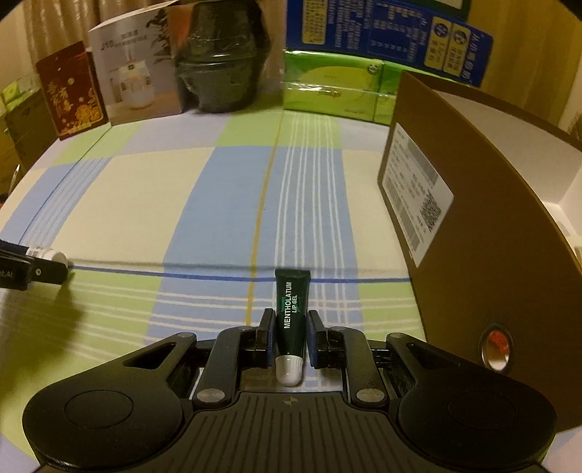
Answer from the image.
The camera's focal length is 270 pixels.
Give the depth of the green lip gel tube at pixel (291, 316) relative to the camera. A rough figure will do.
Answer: Approximately 14 centimeters
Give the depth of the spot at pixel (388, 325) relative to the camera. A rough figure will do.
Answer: Approximately 17 centimeters
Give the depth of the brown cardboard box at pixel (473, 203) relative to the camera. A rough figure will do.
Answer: Approximately 11 centimeters
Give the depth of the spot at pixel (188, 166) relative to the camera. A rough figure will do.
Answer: Approximately 27 centimeters
